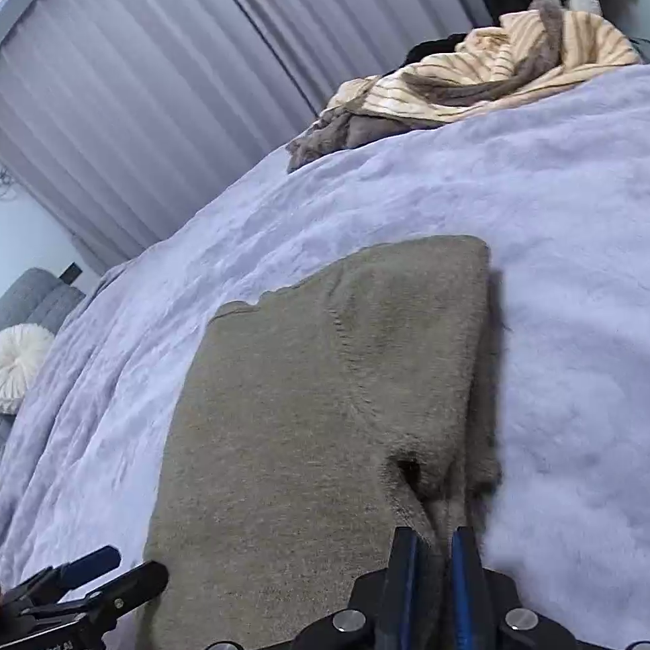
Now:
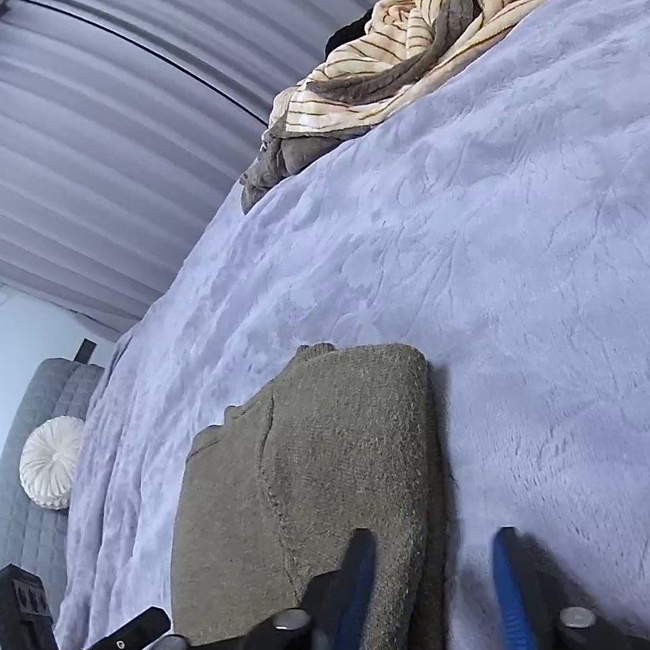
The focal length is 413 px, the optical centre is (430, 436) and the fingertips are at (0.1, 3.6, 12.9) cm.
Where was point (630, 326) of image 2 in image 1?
[645, 247]
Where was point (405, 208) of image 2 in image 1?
[478, 176]
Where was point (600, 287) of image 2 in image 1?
[626, 230]
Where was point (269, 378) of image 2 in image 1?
[332, 262]
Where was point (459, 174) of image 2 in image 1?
[529, 163]
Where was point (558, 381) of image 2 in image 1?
[594, 268]
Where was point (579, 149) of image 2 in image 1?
[621, 162]
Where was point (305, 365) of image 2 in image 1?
[379, 248]
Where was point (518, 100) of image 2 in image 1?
[584, 127]
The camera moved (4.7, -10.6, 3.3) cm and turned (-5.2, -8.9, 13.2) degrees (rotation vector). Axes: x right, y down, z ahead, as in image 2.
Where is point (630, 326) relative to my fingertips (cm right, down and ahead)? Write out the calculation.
Same point in image 1: (645, 247)
Lens distortion: too large to triangulate
Estimated depth ≈ 12.0 cm
Right of the camera ≈ 6.5 cm
Down from the camera ≈ -3.6 cm
Offset = (right, down, depth) - fingertips = (6.5, -3.6, 12.0) - (0.1, 3.6, 12.9) = (6.4, -7.2, -0.9) cm
Between the fingers? no
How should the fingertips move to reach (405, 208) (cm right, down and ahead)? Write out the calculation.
Same point in image 1: (478, 176)
Lens distortion: too large to triangulate
Estimated depth ≈ 23.5 cm
Right of the camera ≈ -1.6 cm
Down from the camera ≈ -14.6 cm
Offset = (right, down, depth) - fingertips = (-1.6, -14.6, 23.5) - (0.1, 3.6, 12.9) = (-1.7, -18.2, 10.6) cm
Between the fingers? no
